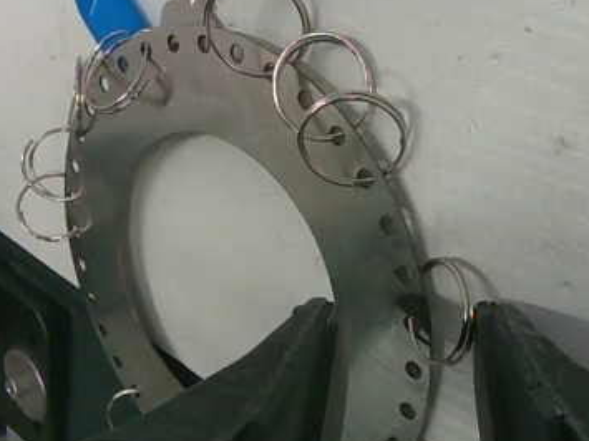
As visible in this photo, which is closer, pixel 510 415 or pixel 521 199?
pixel 510 415

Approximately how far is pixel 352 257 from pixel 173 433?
0.09m

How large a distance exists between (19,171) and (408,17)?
0.606 feet

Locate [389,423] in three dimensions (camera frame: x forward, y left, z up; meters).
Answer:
(0.174, -0.023, -0.049)

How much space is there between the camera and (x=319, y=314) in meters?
0.13

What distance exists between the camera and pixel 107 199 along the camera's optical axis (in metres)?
0.24

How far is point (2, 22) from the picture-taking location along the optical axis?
26.6 centimetres

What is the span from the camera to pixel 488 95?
136 mm

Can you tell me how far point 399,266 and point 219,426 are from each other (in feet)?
0.28

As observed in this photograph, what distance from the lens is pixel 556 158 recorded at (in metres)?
0.13

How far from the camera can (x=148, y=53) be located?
20.3 cm

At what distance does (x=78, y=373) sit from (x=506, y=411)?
21.7cm

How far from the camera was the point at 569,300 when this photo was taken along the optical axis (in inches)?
5.24

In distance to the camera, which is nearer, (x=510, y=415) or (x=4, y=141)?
(x=510, y=415)

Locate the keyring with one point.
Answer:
[367,244]

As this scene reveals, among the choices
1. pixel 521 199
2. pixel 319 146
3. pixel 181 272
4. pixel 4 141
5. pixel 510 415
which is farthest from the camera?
pixel 4 141

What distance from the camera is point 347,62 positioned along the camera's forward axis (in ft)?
0.53

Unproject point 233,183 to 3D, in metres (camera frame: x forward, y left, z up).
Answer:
(0.198, 0.015, 0.010)
